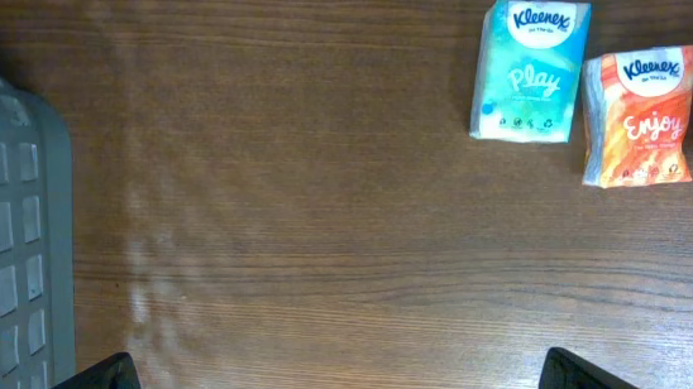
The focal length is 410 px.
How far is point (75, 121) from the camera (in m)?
0.285
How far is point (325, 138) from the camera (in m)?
0.274
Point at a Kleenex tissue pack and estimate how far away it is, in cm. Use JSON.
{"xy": [534, 30], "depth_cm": 22.6}
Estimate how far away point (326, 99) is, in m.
0.269
